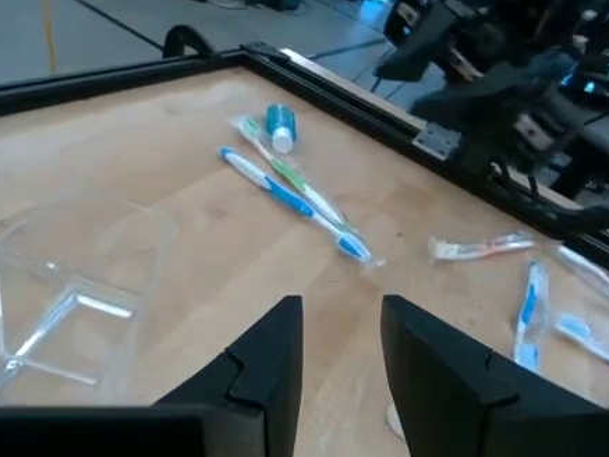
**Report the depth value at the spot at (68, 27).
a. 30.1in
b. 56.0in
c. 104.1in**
c.

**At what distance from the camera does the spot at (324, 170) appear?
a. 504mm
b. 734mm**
a.

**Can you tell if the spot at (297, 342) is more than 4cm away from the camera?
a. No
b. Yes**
b.

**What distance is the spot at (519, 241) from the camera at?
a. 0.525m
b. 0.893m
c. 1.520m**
a.

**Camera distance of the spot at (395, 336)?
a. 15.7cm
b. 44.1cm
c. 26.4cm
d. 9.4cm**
d.

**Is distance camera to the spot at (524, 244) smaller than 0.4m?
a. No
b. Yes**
a.

